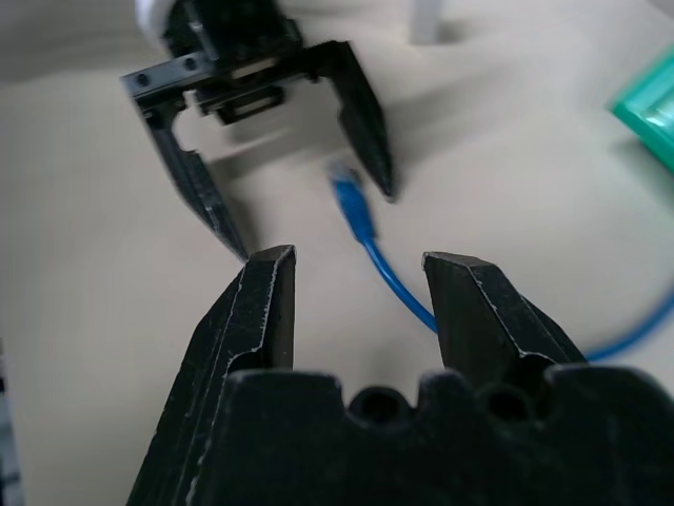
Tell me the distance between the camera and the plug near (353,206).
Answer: Close to 7.6 inches.
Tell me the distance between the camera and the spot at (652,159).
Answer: Close to 8.1 inches.
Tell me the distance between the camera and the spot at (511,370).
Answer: Close to 2.6 inches.
